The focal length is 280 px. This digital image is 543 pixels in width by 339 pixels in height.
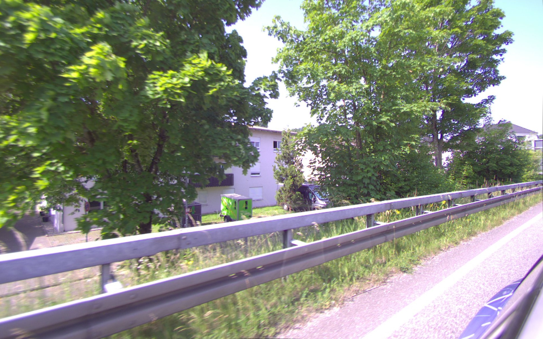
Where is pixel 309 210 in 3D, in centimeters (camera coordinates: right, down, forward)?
(365, 372, 2482)

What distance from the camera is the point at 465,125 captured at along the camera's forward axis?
16.0 meters

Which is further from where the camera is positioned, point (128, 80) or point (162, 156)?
point (162, 156)

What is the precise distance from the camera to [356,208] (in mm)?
7820

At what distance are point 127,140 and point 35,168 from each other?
6.52 feet

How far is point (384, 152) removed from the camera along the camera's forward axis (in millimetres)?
8012

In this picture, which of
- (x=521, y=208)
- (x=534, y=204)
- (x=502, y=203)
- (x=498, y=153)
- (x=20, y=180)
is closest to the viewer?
(x=20, y=180)

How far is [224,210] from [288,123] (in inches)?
358

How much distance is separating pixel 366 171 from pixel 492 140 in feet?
49.0

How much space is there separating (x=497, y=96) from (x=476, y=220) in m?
10.3

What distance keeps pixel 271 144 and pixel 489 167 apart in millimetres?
20508

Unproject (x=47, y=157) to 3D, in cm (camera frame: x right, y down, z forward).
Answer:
(-310, -12, 396)

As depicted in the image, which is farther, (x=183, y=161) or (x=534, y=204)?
(x=534, y=204)

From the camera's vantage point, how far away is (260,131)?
1257 inches

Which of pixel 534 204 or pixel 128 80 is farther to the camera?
pixel 534 204

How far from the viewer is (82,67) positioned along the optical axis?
10.3 ft

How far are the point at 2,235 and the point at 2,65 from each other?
2198 cm

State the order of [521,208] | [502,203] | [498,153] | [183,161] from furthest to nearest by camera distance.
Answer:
1. [498,153]
2. [521,208]
3. [502,203]
4. [183,161]

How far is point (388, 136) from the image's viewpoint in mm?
8012

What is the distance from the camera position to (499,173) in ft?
60.8

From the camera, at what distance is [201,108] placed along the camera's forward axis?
22.0 ft

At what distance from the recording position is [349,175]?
7897mm

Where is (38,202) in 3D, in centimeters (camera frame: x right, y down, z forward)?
(-312, 47, 382)
